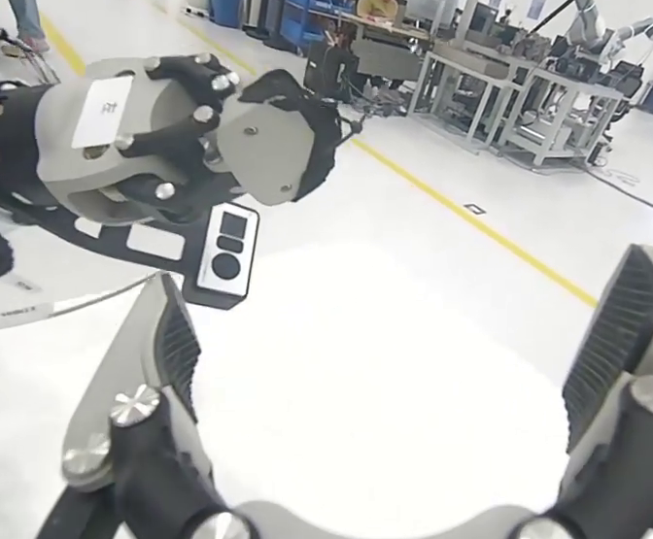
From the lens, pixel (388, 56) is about 3.81 m away.
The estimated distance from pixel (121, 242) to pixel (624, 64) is 4.94 m.
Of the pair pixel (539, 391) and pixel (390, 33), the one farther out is pixel (390, 33).
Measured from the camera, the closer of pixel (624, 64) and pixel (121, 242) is pixel (121, 242).
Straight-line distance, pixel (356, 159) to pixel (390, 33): 1.77 m.
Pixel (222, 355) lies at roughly 0.46 m from the camera.
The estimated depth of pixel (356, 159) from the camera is 2.84 m.
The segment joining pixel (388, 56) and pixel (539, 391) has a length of 3.93 m.
